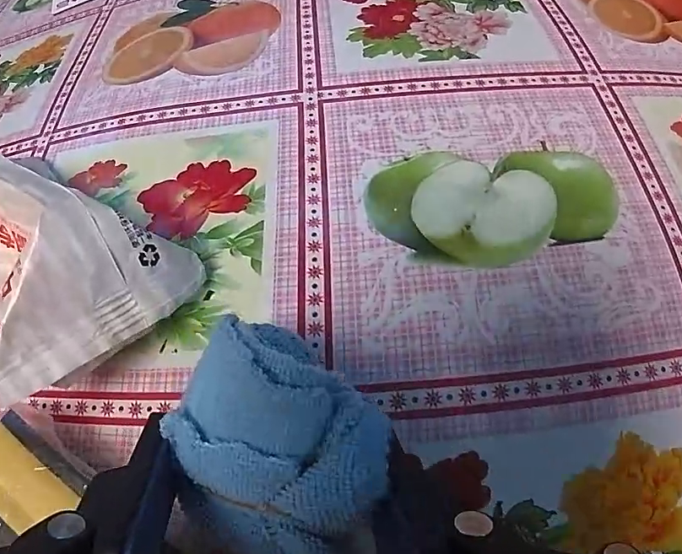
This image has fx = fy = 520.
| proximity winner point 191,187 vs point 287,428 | point 287,428 |
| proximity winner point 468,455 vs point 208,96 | point 468,455 |
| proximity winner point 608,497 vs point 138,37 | point 608,497 |
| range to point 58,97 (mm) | 223 |
